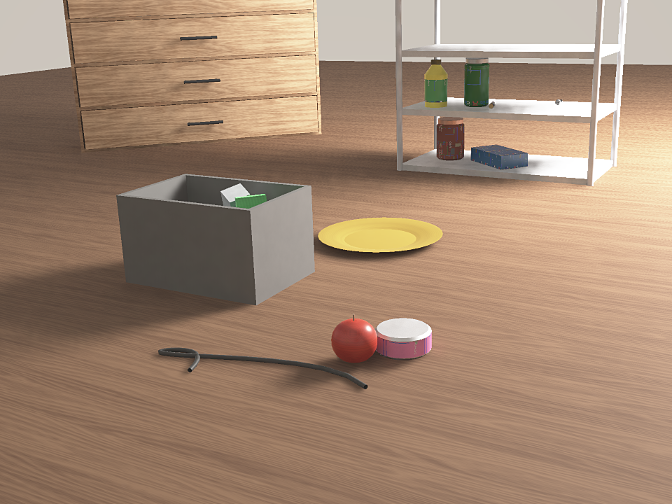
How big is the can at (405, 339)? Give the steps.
Real size ≈ 7.8 cm
Edges: (377, 339), (430, 339)
Apparent size = 430 - 377 = 53 px
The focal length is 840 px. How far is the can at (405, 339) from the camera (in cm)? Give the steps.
Distance = focal length * real size / apparent size = 840 * 7.8 / 53 = 123.6 cm
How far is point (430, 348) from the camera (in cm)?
124.5
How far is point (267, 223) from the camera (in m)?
1.459
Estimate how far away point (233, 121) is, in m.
3.065
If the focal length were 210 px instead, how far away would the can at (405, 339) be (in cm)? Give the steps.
Distance = focal length * real size / apparent size = 210 * 7.8 / 53 = 30.9 cm
